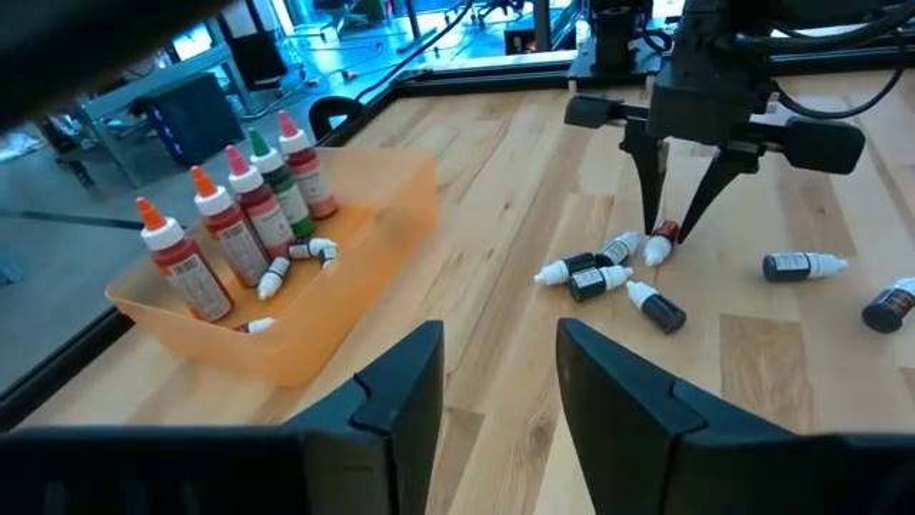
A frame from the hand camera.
To bring the white cap @ (x=163, y=236) to the orange tray @ (x=382, y=179), is the motion to the right or to the left in the image?
right

In terms of the image's left and right, which way does the small vial @ (x=662, y=312) go to reach the orange tray @ (x=382, y=179)?
left

In which horizontal direction in the image should the gripper be moved to increase its clearance from the dark vial @ (x=884, y=314)?
left

Say whether the dark vial @ (x=884, y=314) appears up or down from the orange tray @ (x=382, y=179) in the image.
down

What depth direction, closer to the camera or farther from it, takes the dark vial @ (x=884, y=314) to the orange tray @ (x=382, y=179)?
farther

To reach the small vial @ (x=662, y=312), which is stationary, would the orange tray @ (x=382, y=179) move closer to the camera or farther from the camera?
closer

